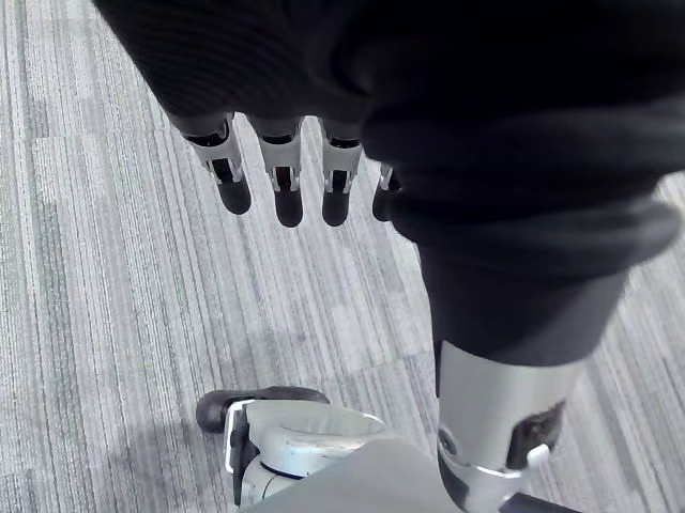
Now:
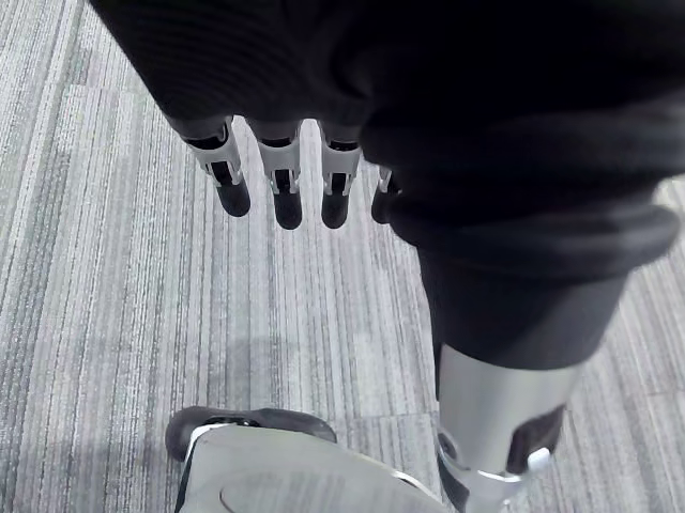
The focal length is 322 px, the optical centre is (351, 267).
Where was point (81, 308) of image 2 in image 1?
[104, 333]
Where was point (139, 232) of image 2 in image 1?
[133, 260]
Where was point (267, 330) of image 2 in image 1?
[258, 319]
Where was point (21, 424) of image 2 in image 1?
[83, 433]
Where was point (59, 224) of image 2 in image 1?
[65, 268]
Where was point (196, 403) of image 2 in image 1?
[214, 388]
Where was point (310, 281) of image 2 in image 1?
[286, 271]
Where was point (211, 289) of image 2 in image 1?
[204, 295]
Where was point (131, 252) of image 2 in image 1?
[131, 279]
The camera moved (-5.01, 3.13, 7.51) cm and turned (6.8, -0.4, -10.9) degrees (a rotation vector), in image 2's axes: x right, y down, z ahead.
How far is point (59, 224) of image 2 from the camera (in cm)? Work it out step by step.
Match in image 1: (65, 268)
Lens distortion: small
Corrected for the turn = (65, 268) rotated by (-6.8, 0.4, 10.9) degrees = (71, 252)
Disparity in y = 252 − 224 = 28 px
Pixels from centre = 252 − 267 = -15 px
Depth = (focal length × move down − pixels from centre × move ahead) ÷ disparity = (322 × 3.13 − (-15) × 7.51) ÷ 28 = (1007.86 − (-112.65)) ÷ 28 = 1120.51 ÷ 28 = 40.0 cm
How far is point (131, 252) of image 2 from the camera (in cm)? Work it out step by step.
Match in image 1: (131, 279)
Lens distortion: small
Corrected for the turn = (131, 279) rotated by (-6.8, 0.4, 10.9) degrees = (132, 275)
Disparity in y = 275 − 252 = 23 px
Pixels from centre = 275 − 267 = 8 px
Depth = (focal length × move down − pixels from centre × move ahead) ÷ disparity = (322 × 3.13 − 8 × 7.51) ÷ 23 = (1007.86 − 60.08) ÷ 23 = 947.78 ÷ 23 = 41.2 cm
